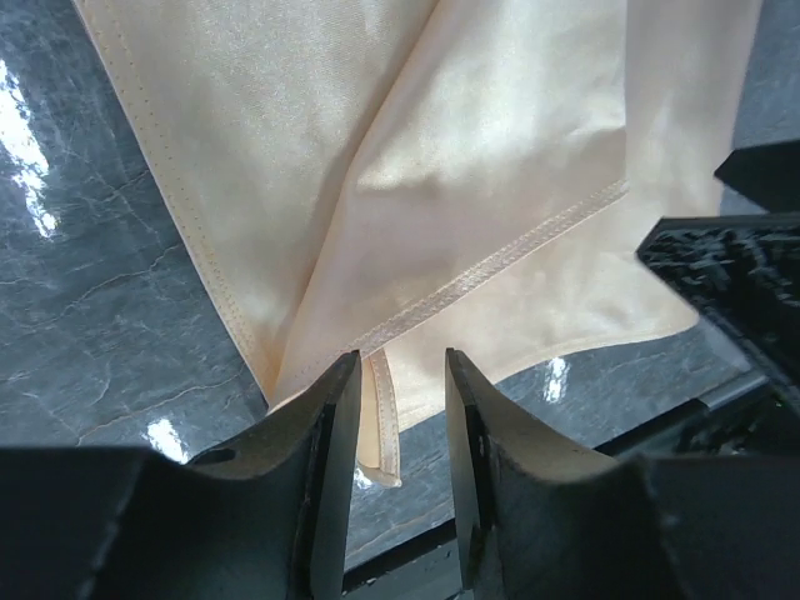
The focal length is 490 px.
Along the tool axis, the cloth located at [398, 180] sits beyond the tool tip by 7 cm.
